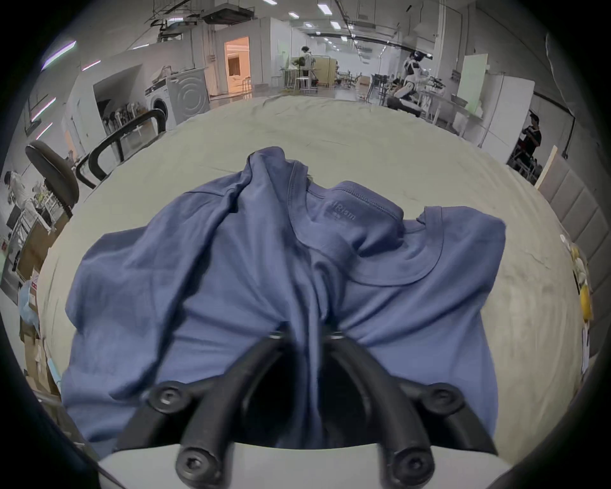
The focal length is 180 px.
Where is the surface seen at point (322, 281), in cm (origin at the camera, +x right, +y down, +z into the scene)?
(1.0, 2.2, 10.8)

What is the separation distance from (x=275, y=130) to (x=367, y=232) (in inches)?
11.98

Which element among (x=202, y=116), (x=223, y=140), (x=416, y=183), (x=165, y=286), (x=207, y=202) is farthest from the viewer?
(x=202, y=116)

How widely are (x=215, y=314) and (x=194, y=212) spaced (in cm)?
10.0

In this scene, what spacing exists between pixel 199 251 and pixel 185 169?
0.652 feet

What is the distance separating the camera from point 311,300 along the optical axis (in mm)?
103

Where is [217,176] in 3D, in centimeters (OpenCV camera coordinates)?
(-11.7, -9.0, 21.0)

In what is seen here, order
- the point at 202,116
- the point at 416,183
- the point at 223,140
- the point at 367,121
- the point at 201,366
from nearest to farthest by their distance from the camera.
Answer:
the point at 201,366 → the point at 416,183 → the point at 223,140 → the point at 367,121 → the point at 202,116

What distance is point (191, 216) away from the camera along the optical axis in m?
0.147

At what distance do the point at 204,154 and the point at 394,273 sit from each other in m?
0.329

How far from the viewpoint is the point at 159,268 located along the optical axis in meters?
0.117

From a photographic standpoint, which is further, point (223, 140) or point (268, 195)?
point (223, 140)

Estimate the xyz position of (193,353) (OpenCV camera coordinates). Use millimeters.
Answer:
(-76, 73, 94)

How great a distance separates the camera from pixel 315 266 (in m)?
0.113

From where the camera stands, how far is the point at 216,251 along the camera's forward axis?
0.129m

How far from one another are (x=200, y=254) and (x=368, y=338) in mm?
134

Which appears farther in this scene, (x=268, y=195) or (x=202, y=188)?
(x=202, y=188)

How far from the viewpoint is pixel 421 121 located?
21.21 inches

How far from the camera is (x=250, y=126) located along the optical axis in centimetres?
33.4

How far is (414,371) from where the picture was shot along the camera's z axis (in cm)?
8.5

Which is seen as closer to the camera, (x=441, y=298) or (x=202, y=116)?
(x=441, y=298)

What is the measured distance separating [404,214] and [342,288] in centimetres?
11.5

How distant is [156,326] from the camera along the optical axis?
0.093 m
